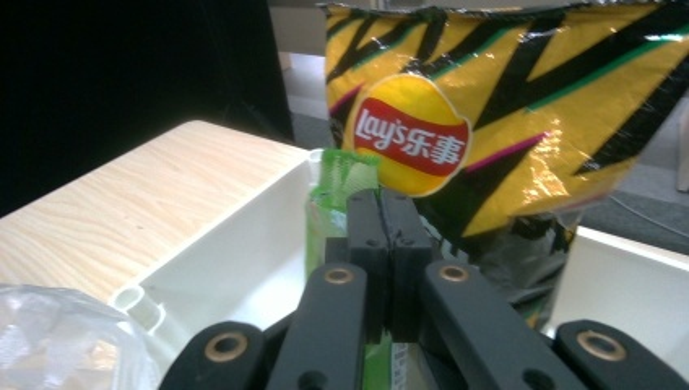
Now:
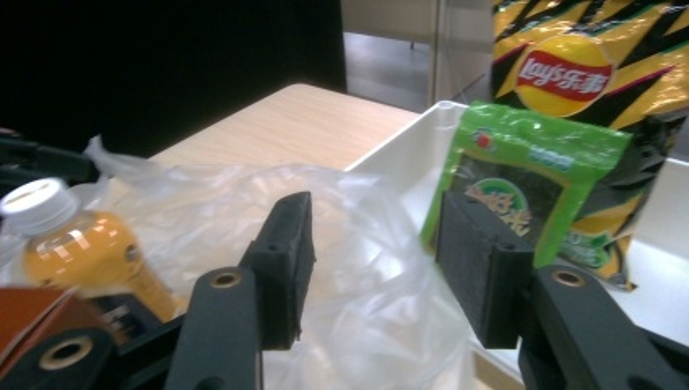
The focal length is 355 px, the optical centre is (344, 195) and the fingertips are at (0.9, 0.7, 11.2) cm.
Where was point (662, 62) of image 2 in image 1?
[529, 125]
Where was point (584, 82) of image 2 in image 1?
[435, 147]
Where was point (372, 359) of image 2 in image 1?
out of view
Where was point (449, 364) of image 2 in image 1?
out of view
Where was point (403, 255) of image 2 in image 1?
out of view
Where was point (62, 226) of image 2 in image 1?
out of view
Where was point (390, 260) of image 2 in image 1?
out of view
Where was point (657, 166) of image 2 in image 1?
[554, 274]
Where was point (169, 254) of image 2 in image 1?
out of view
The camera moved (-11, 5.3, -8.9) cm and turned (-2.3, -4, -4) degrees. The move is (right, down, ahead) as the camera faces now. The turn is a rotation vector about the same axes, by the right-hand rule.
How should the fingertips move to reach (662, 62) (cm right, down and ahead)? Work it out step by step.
Match in image 1: (529, 125)
Lens distortion: small
With the camera's turn undone = (529, 125) rotated by (2.3, 4, 4) degrees = (569, 122)
Parallax in x = 569 − 662 = -93 px
Pixels from centre = 569 − 344 = 225 px
Depth = (focal length × move right − pixels from centre × move ahead) ÷ parallax = (355 × (-11) − 225 × (-8.9)) ÷ (-93) = (-3905 − (-2002.5)) ÷ (-93) = -1902.5 ÷ (-93) = 20.5 cm
Right of the camera ≈ 18.6 cm
Down from the camera ≈ -7.7 cm
Offset = (right, down, depth) − fingertips = (18.6, -7.7, 20.5) − (0.9, 0.7, 11.2) = (17.7, -8.4, 9.3) cm
Between the fingers? no
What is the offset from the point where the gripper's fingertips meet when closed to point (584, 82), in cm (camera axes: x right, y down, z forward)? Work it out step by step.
Match in image 1: (435, 147)
Lens distortion: small
With the camera's turn undone = (435, 147) rotated by (2.3, 4, 4) degrees = (466, 139)
Parallax in x = 466 − 584 = -118 px
Pixels from centre = 466 − 344 = 122 px
Depth = (focal length × move right − pixels from centre × move ahead) ÷ parallax = (355 × (-11) − 122 × (-8.9)) ÷ (-118) = (-3905 − (-1085.8)) ÷ (-118) = -2819.2 ÷ (-118) = 23.9 cm
Right of the camera ≈ 16.4 cm
Down from the camera ≈ -7.7 cm
Offset = (right, down, depth) − fingertips = (16.4, -7.7, 23.9) − (0.9, 0.7, 11.2) = (15.5, -8.4, 12.7) cm
Between the fingers? no
